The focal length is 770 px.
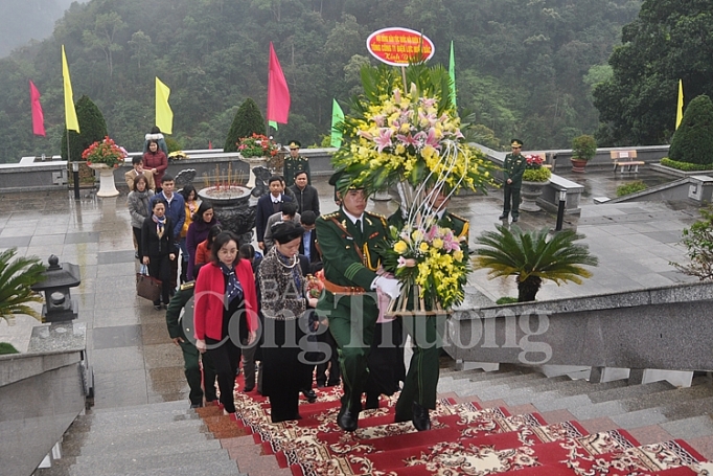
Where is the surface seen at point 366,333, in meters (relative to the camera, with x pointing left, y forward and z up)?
(-0.07, 5.06, -0.62)

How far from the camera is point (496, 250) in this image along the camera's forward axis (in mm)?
8484

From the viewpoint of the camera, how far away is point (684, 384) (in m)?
5.79

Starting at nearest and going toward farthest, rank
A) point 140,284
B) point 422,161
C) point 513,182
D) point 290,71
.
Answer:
point 422,161
point 140,284
point 513,182
point 290,71

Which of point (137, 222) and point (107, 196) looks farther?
point (107, 196)

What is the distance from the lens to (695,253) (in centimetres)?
826

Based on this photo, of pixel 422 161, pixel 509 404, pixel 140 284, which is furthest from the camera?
pixel 140 284

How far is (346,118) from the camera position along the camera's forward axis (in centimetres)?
496

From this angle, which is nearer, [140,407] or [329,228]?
[329,228]

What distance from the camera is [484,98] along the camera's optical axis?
151ft

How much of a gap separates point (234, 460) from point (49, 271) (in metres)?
3.70

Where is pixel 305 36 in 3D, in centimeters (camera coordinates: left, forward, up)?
(333, 5072, 1325)

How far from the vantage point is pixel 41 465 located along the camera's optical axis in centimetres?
510

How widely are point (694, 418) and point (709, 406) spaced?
430mm

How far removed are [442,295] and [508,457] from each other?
3.38 feet

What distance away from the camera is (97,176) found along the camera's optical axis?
51.4 feet

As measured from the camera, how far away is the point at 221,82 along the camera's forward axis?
48594 millimetres

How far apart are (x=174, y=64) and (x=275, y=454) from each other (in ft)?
162

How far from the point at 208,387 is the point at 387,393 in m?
1.55

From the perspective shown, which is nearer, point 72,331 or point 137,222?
point 72,331

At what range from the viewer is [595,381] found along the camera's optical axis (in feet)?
21.4

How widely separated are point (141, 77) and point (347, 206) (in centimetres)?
4870

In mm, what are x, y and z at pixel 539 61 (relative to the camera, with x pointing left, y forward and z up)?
(-11446, 48188, 11022)
